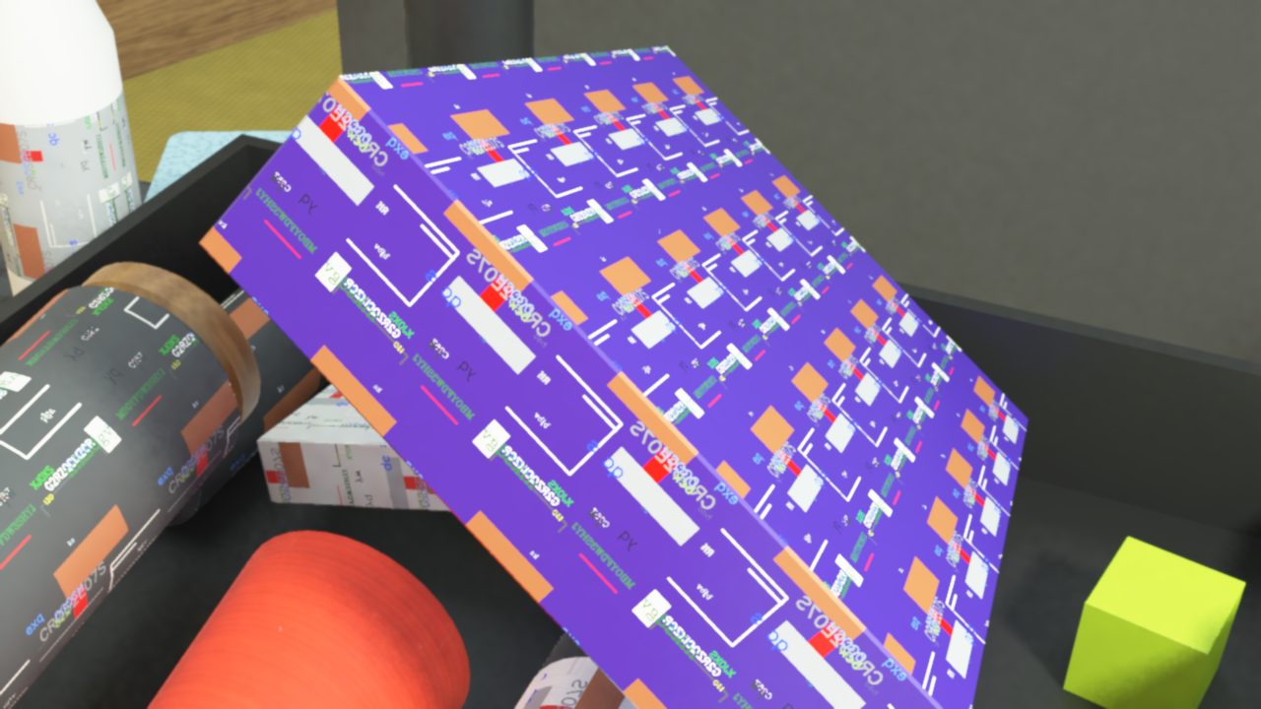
- depth of the cube at (1152,631): 516 mm
- camera range to the box at (644,377): 358 mm
- camera range to the jar at (104,444): 482 mm
